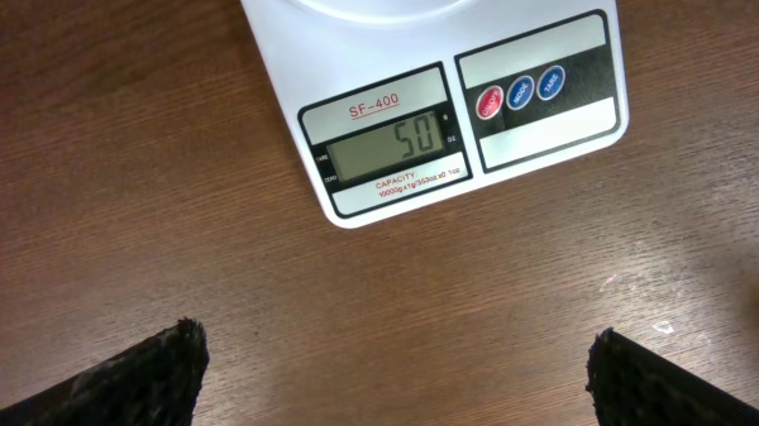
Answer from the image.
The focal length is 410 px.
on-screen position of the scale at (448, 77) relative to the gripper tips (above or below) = above
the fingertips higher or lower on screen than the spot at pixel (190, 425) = higher
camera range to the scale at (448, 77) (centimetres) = 18
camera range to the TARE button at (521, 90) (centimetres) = 19
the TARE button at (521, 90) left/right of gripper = right
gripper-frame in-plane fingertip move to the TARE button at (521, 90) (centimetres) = 5 to the right; 4 up
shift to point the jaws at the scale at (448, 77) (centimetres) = 2 to the right; 4 up
